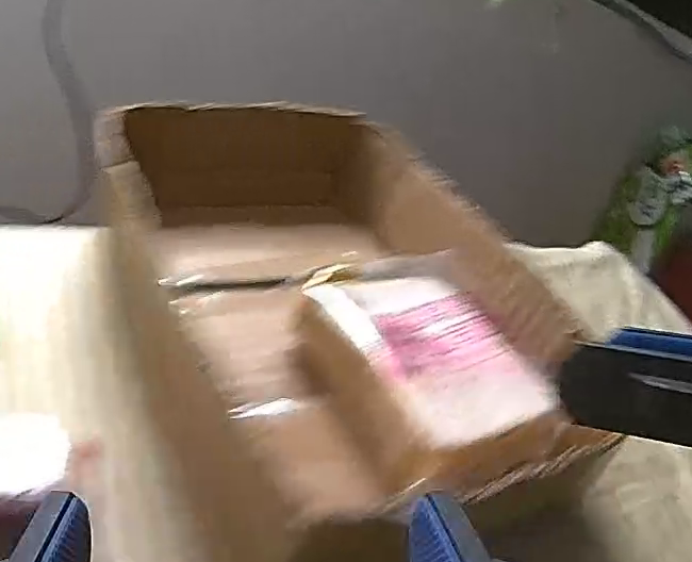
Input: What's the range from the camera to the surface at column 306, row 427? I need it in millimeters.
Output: 265 mm
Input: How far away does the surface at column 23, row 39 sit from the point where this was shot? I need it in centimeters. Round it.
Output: 51 cm
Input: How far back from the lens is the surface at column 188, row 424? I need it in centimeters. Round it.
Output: 23 cm
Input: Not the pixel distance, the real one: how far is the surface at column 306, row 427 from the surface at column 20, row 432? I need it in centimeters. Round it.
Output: 12 cm
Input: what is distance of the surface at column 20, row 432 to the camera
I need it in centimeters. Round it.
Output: 19 cm
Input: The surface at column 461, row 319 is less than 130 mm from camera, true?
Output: no
